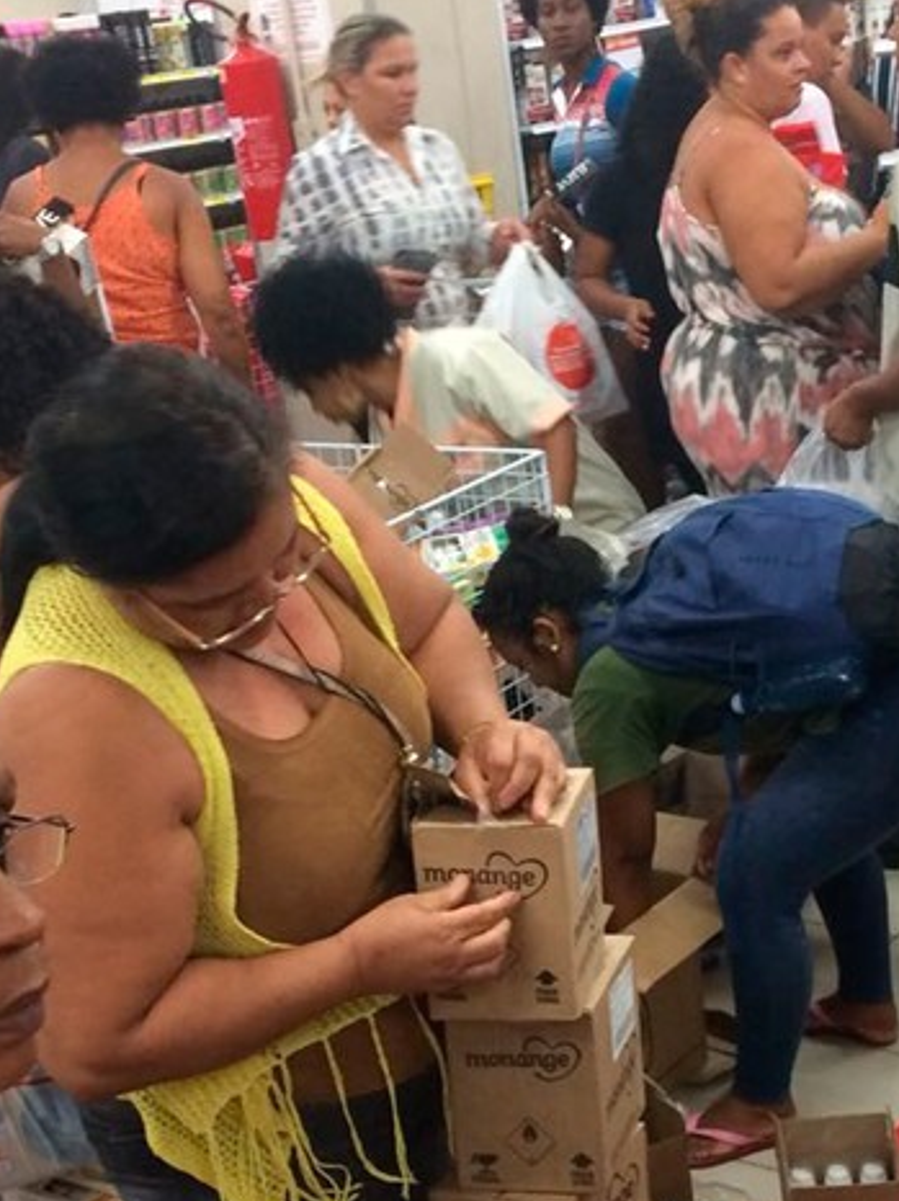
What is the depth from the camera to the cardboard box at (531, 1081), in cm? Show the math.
Edge pixels: (601, 938), (601, 1184)
True span parallel to the image plane ≈ 26.5 cm
Span in the image = 1184 - 938 = 246 px
Focal length ≈ 1850 px
Depth = focal length · true span / span in the image = 1850 · 26.5 / 246 = 199.3 cm
